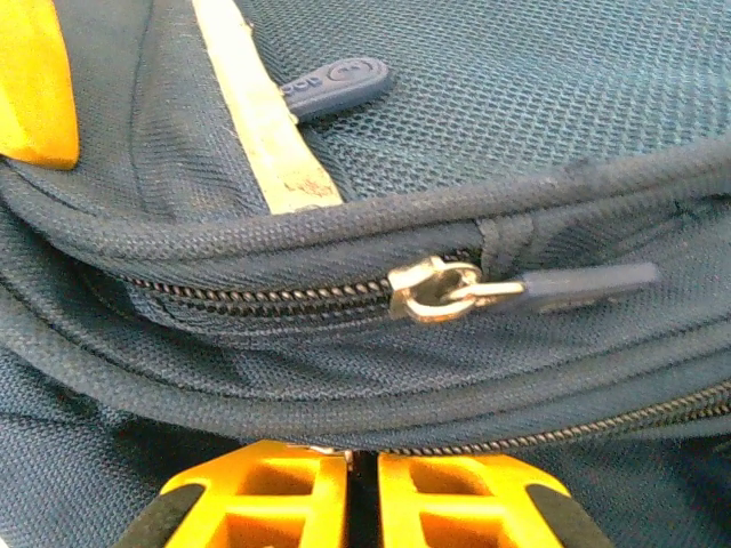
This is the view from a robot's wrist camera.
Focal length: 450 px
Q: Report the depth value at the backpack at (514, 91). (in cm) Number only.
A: 7.9
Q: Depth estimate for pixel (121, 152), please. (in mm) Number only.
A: 81
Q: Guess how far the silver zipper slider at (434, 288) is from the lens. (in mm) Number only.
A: 62
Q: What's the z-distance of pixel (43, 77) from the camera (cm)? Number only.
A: 7.6
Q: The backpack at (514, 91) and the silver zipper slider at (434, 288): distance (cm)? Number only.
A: 4.2
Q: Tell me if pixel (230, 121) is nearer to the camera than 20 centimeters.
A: yes
